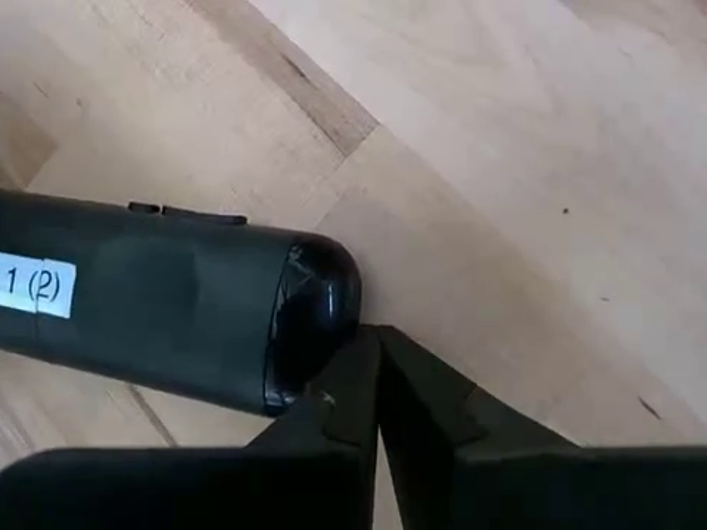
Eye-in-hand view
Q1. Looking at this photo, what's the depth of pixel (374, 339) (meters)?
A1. 0.093 metres from the camera.

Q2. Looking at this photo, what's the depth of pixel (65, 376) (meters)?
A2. 0.122 metres from the camera.

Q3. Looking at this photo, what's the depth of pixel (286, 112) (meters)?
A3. 0.109 metres from the camera.

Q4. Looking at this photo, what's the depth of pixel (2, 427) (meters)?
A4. 0.127 metres from the camera.

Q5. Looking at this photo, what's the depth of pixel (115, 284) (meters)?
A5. 0.099 metres from the camera.

